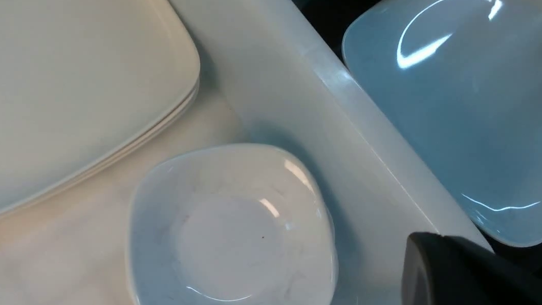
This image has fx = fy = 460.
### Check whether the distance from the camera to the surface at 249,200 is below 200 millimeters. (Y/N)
N

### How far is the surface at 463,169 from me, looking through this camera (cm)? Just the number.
38.0

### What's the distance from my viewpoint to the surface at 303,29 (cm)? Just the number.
25.1

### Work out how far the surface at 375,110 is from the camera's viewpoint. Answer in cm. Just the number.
24.4

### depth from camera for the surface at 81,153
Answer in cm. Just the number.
33.6

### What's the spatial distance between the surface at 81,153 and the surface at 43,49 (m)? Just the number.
0.093

